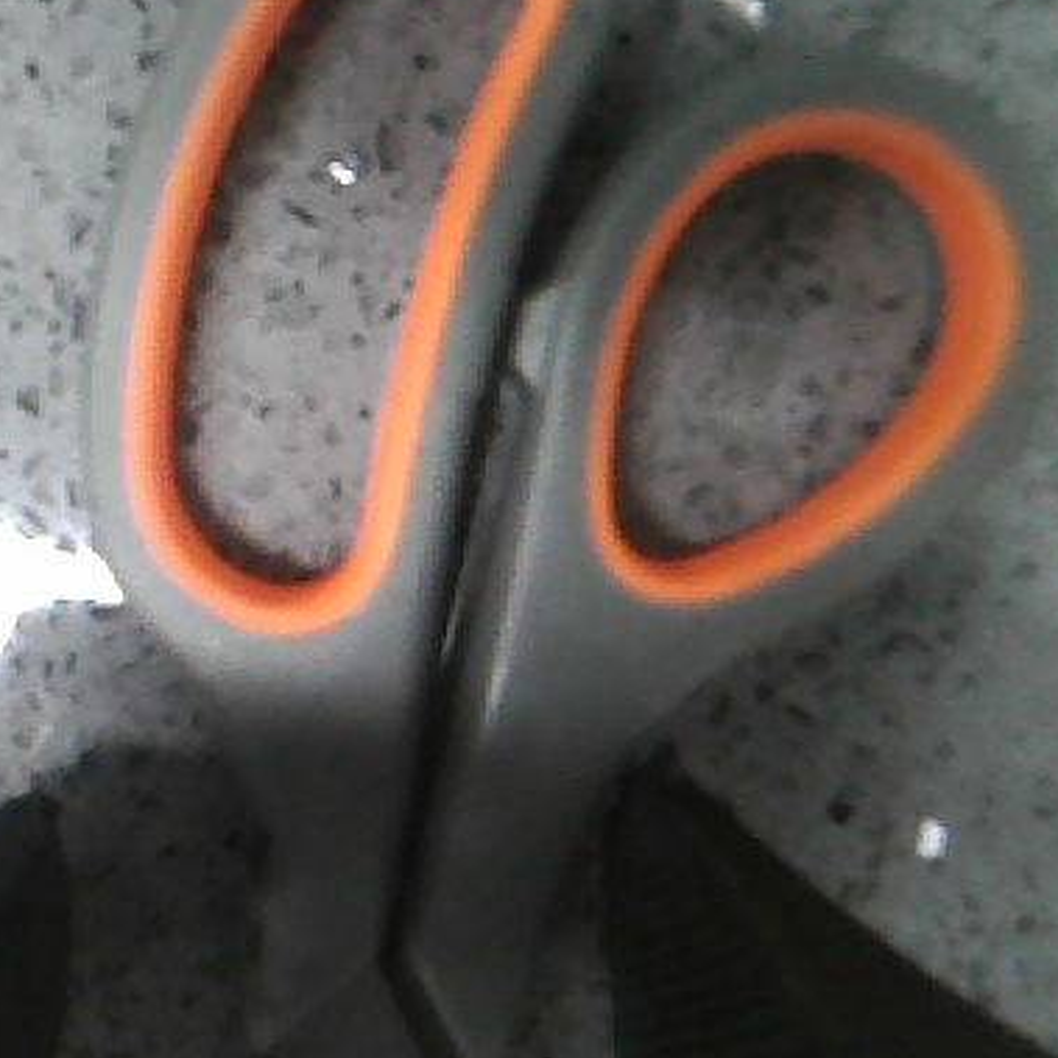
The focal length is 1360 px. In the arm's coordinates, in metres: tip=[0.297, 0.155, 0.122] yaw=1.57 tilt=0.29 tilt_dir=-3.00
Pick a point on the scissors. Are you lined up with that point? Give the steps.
Scissors: at (431, 724)
Where the gripper would land: (353, 883)
Error right in the image ≈ 0.007 m
Error up in the image ≈ 0.013 m
Image right, in the arm's axes = (cos(yaw), sin(yaw)) = (cos(1.57), sin(1.57)) = (0.001, 1.000)
Image up, in the arm's axes = (-sin(yaw), cos(yaw)) = (-1.000, 0.001)
Move = error right × image right + error up × image up = 0.007 × (0.001, 1.000) + 0.013 × (-1.000, 0.001) = (-0.013, 0.007) m
Goal = tip + move = (0.297, 0.155) + (-0.013, 0.007) = (0.284, 0.162) m
Distance to move = √((-0.013)² + 0.007²) = 0.015 m
Lined up (within 0.02 m)? 0.015 < 0.02, so yes
